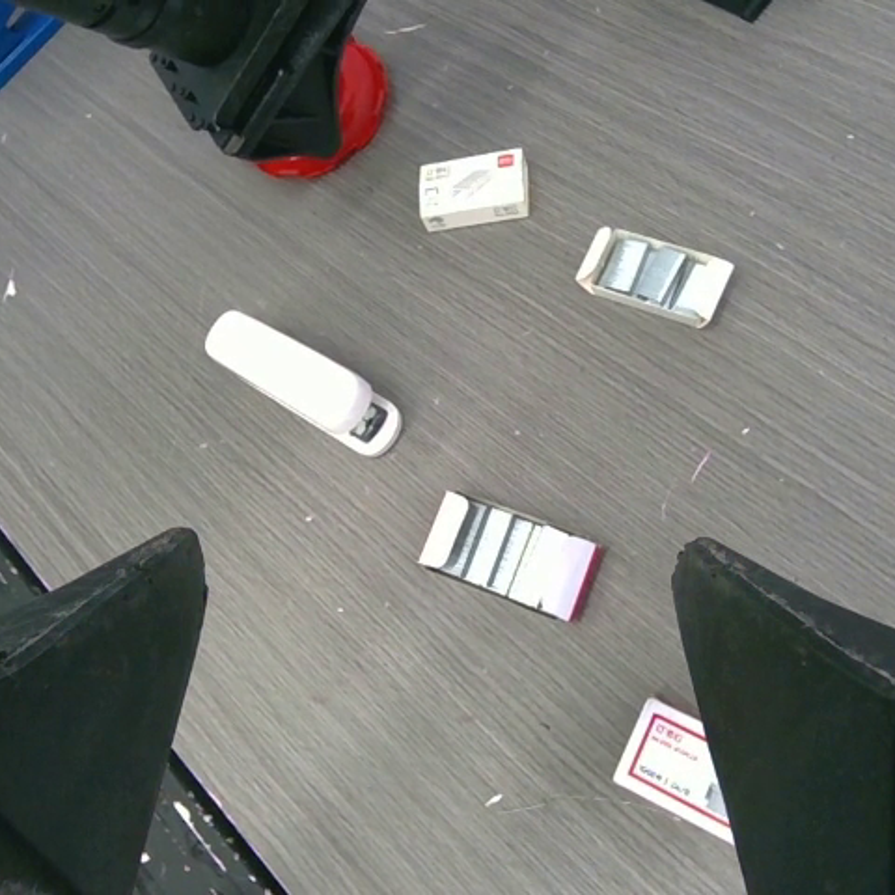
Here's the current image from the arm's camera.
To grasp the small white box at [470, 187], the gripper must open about 1.4 inches.
